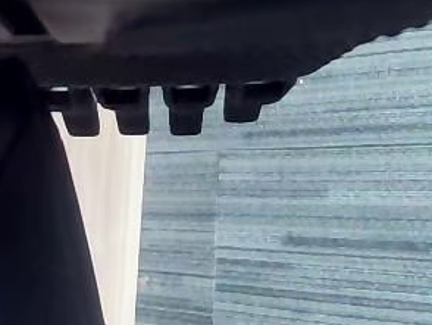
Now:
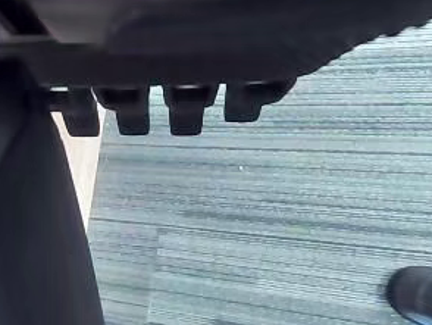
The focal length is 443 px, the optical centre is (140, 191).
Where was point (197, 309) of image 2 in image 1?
[266, 228]
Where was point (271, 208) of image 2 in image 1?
[336, 118]
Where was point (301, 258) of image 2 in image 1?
[373, 163]
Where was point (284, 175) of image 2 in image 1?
[347, 83]
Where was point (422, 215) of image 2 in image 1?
out of view
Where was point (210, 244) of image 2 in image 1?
[274, 162]
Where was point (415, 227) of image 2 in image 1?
out of view
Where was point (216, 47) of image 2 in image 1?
on the gripper
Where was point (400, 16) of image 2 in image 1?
on the gripper
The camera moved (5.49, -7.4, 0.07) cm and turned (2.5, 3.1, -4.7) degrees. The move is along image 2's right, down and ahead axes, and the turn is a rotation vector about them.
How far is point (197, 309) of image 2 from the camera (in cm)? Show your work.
Match in image 1: (266, 228)
Lens distortion: small
Corrected for the turn = (266, 228) rotated by (-2.5, -3.1, 4.7) degrees = (237, 256)
Parallax in y = 256 − 309 = -53 px
Pixels from centre = 256 − 191 = 65 px
Depth = (focal length × move down − pixels from centre × move ahead) / parallax = (443 × (-7.4) − 65 × 0.07) / (-53) = (-3278.2 − 4.55) / (-53) = -3282.75 / (-53) = 61.9 cm
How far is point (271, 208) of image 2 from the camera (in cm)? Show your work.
Match in image 1: (336, 118)
Lens distortion: small
Corrected for the turn = (336, 118) rotated by (-2.5, -3.1, 4.7) degrees = (311, 154)
Parallax in y = 154 − 208 = -54 px
Pixels from centre = 154 − 191 = -37 px
Depth = (focal length × move down − pixels from centre × move ahead) / parallax = (443 × (-7.4) − (-37) × 0.07) / (-54) = (-3278.2 − (-2.59)) / (-54) = -3275.61 / (-54) = 60.7 cm
